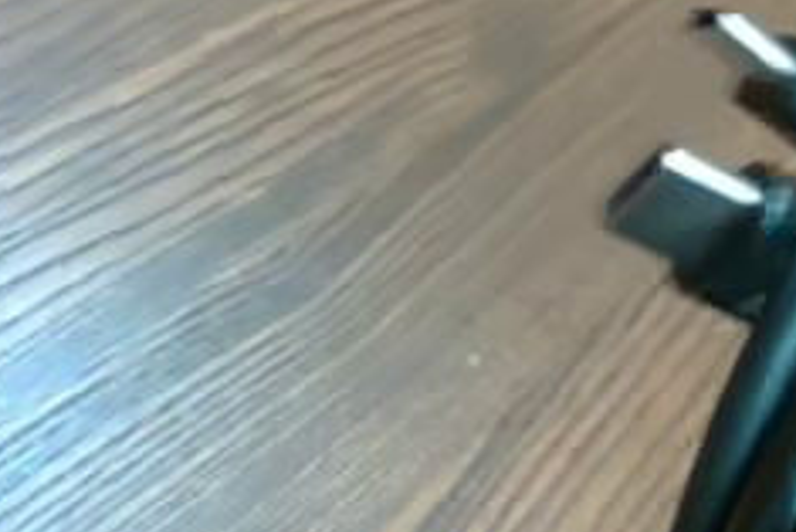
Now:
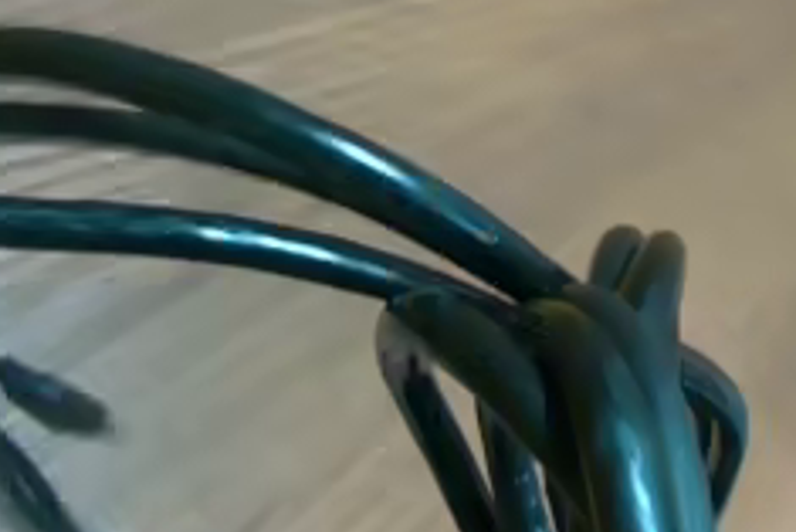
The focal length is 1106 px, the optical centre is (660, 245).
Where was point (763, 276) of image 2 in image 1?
out of view
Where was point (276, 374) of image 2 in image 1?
[590, 196]
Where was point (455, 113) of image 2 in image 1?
out of view
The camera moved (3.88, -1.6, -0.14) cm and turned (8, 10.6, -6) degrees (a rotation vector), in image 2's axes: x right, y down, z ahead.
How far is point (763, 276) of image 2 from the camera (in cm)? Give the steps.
Same point in image 1: out of view, so can't triangulate
Depth by eye ≈ 63.4 cm
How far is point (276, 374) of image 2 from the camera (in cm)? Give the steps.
Same point in image 1: (590, 196)
Lens distortion: small
Corrected for the turn = (590, 196) rotated by (-8, -10.6, 6) degrees = (377, 333)
Disparity in x = 377 - 276 = 101 px
Pixels from centre = 377 - 660 = -283 px
Depth = (focal length × move right - pixels from centre × move ahead) / disparity = (1106 × 3.88 - (-283) × (-0.14)) / 101 = (4291.28 - 39.62) / 101 = 4251.66 / 101 = 42.1 cm
